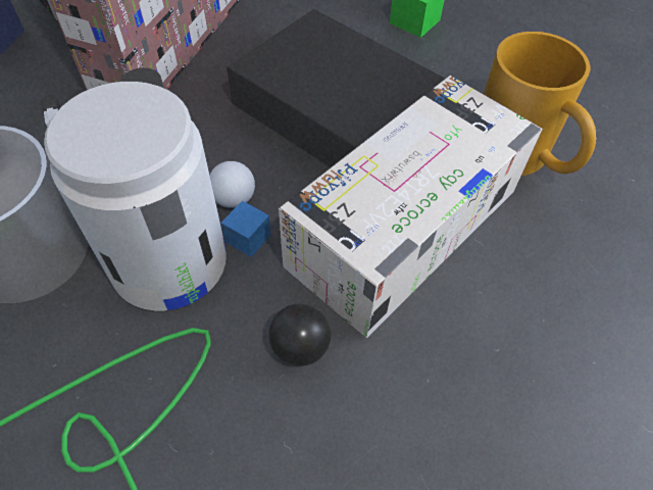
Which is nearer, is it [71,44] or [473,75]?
[71,44]

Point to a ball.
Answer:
[299, 335]

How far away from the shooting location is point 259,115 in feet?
1.677

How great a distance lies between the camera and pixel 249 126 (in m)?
0.515

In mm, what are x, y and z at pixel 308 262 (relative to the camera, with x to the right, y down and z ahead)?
(-12, 12, 391)

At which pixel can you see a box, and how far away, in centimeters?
(404, 201), 37.6 centimeters

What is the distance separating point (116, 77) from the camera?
1.587ft

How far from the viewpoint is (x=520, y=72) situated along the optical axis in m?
0.480

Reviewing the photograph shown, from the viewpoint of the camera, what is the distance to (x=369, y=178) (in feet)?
1.269

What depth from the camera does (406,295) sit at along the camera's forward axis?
41.2cm

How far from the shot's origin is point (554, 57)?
459mm

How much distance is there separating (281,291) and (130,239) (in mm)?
126

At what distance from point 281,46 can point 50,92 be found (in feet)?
0.728

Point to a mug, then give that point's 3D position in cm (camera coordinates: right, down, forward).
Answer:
(542,103), at (16.0, -10.5, 42.2)

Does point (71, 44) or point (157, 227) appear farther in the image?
point (71, 44)

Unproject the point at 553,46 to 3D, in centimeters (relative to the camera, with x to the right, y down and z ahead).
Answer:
(18.0, -15.8, 45.3)

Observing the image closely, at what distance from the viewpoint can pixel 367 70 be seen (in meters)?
0.496

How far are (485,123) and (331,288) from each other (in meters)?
0.167

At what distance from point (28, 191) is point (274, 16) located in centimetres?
31.5

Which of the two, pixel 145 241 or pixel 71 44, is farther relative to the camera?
pixel 71 44
